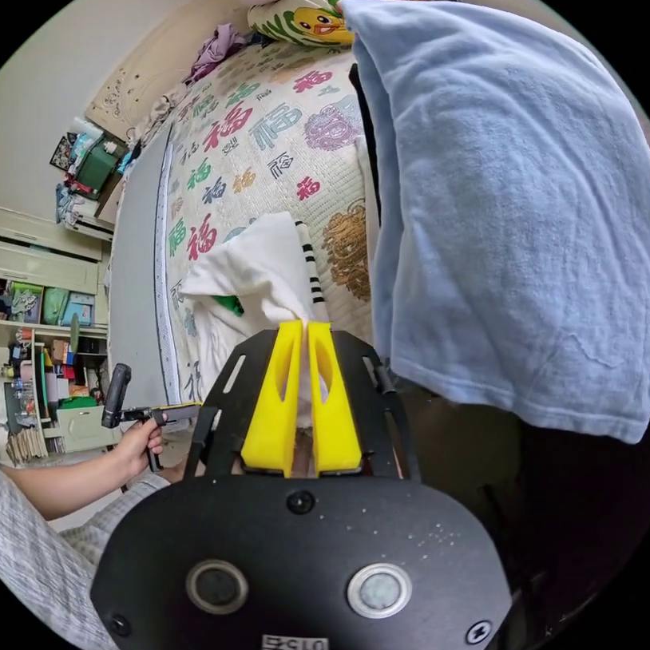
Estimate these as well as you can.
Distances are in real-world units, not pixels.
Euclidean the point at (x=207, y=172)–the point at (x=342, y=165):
43.2 cm.
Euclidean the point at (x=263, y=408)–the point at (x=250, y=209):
47.0 cm.
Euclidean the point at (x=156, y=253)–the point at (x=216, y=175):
30.1 cm.
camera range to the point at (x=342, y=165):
36.2 cm.
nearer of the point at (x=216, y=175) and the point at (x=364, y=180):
The point at (x=364, y=180).
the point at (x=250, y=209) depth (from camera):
42.7 cm.
